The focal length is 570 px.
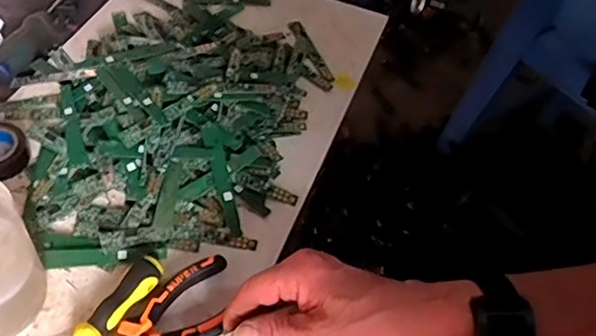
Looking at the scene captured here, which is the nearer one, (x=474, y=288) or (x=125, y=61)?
(x=474, y=288)

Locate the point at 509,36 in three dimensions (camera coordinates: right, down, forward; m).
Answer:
(0.258, -0.161, 0.736)

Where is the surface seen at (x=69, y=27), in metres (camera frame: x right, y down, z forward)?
(-0.245, -0.150, 0.595)

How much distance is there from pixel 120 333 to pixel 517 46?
58.2 cm

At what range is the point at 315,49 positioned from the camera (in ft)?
1.99

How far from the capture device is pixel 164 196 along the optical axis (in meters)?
0.45

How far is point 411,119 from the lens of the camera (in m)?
1.11

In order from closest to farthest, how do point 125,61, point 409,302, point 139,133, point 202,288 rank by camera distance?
point 409,302 → point 202,288 → point 139,133 → point 125,61

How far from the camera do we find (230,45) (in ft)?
1.86

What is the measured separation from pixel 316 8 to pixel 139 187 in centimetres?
29.9

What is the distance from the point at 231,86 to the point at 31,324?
0.26m

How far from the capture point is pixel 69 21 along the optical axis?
0.59 m

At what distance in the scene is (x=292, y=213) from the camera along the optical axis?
0.48 metres

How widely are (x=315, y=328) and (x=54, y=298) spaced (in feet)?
0.64

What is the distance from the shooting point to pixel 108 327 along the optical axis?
0.38 metres

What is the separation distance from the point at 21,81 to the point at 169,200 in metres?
0.21

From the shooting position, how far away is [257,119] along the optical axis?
515mm

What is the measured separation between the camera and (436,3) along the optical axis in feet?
3.87

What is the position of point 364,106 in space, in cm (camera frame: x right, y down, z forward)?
(12.5, -11.8, 112.2)

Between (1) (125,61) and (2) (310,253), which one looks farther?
(1) (125,61)

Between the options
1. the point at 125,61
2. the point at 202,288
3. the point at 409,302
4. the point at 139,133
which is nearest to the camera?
the point at 409,302

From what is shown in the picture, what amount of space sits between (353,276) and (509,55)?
494 millimetres
